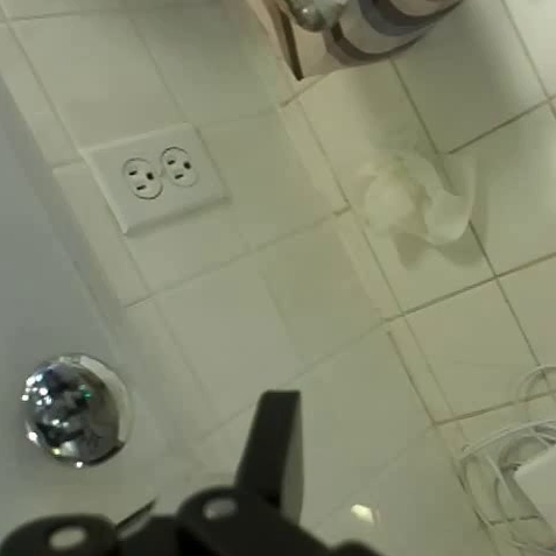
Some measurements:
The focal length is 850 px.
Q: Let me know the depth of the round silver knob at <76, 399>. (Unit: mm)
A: About 230 mm.
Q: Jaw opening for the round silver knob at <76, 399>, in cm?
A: My estimate is 2.7 cm.
